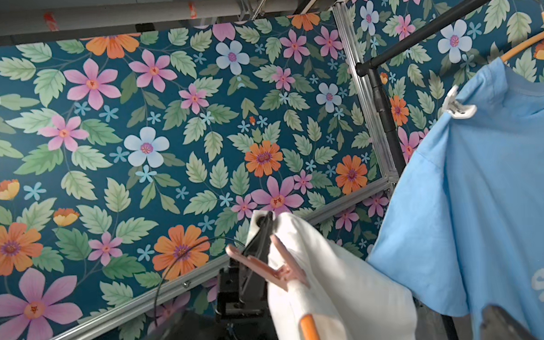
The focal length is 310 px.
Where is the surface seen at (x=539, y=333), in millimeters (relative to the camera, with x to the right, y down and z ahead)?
(296, 171, 303)

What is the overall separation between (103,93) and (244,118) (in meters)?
0.307

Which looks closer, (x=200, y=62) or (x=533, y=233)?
(x=533, y=233)

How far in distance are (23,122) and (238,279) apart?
59.1cm

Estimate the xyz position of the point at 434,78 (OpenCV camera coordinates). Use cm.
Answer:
(39.3, -20.7, 67.5)

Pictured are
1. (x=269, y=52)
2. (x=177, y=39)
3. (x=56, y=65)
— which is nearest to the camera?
(x=56, y=65)

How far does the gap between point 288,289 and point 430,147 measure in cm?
19.7

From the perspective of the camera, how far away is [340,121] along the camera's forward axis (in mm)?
933

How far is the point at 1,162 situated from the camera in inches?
27.04

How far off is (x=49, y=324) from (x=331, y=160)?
705 millimetres

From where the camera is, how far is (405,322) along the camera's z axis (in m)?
0.320

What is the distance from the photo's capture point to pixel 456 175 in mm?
305

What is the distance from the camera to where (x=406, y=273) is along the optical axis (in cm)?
33.0

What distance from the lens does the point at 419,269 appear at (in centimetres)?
32.5

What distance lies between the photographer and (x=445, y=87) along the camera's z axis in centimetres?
65.5

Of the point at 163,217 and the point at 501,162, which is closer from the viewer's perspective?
the point at 501,162

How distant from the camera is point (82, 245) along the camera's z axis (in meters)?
0.723

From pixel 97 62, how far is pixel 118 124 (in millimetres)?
131

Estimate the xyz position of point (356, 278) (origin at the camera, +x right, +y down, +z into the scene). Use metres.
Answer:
(0.089, 0.104, 0.314)

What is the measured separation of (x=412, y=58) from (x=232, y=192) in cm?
55.9

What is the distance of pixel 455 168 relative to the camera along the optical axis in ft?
1.002

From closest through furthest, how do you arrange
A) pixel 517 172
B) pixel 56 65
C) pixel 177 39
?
pixel 517 172 → pixel 56 65 → pixel 177 39
